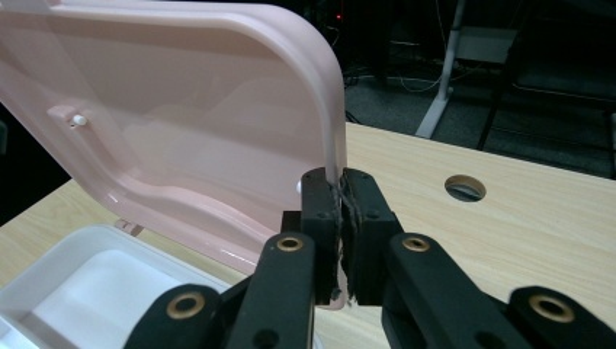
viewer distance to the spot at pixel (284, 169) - 6.5 inches
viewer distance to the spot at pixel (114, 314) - 8.4 inches
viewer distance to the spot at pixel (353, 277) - 3.1 inches
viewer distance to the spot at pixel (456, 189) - 16.4 inches
